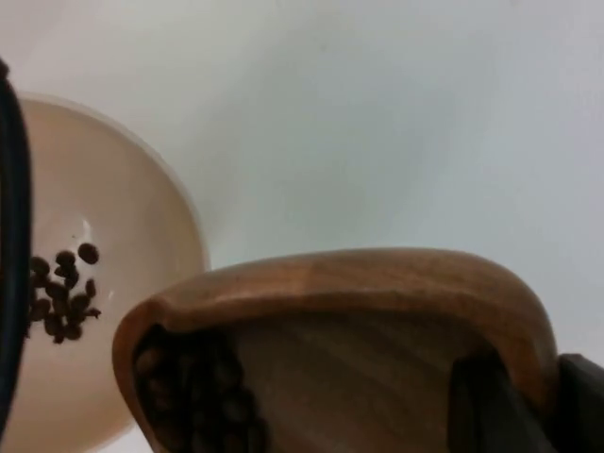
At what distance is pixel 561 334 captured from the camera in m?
0.406

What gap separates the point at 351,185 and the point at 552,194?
148 mm

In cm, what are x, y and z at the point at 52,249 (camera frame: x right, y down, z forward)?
(-14.2, 0.4, 33.1)

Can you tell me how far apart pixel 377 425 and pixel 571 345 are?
321 mm

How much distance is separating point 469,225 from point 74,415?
277 mm

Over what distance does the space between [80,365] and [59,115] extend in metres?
0.147

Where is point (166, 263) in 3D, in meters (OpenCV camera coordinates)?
(-0.080, 0.012, 0.343)

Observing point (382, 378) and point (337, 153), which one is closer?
point (382, 378)

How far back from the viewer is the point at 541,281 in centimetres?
40.5

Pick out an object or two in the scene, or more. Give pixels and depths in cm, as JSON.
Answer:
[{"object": "cup", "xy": [377, 302], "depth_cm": 10.9}, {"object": "bowl", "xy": [114, 217], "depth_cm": 34.0}]

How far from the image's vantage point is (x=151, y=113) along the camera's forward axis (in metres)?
0.356

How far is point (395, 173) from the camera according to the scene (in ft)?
1.277

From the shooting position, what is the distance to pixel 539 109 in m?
0.414

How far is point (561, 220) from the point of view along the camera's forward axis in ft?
1.350

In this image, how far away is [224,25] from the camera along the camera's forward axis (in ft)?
1.219

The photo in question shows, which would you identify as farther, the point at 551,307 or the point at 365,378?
the point at 551,307

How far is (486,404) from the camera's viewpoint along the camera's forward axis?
0.096 metres

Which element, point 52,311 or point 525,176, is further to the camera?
point 525,176
